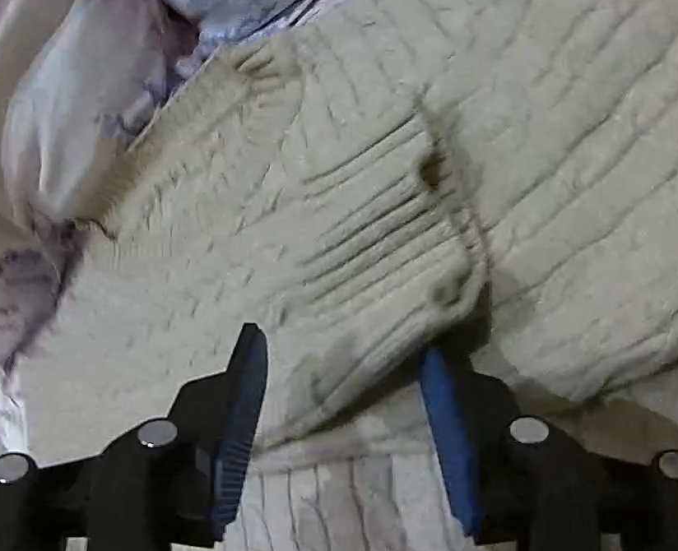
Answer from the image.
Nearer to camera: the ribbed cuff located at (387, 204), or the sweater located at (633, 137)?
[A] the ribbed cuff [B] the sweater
B
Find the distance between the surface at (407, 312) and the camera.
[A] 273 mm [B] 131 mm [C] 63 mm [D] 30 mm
B
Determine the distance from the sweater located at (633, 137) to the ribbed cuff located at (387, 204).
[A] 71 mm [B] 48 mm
A
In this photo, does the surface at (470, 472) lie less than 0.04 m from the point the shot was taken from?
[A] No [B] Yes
A
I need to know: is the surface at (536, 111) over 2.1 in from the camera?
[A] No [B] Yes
B
